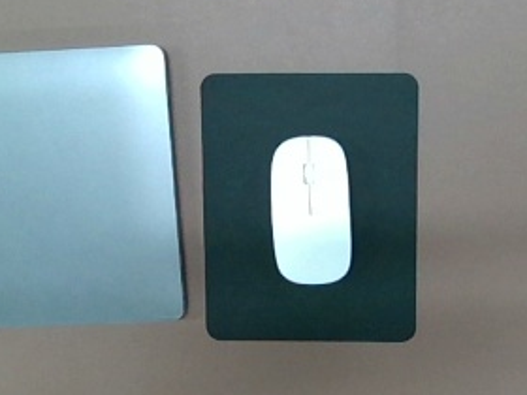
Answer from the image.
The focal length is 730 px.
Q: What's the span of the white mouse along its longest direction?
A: 11.0cm
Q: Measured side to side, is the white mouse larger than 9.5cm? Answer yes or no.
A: No
